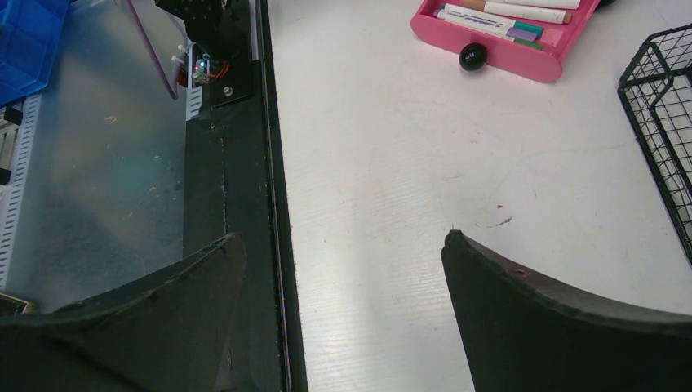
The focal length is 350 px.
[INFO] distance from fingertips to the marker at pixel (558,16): 390 millimetres.
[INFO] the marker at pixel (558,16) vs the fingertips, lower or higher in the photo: Higher.
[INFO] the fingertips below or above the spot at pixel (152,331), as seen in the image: Above.
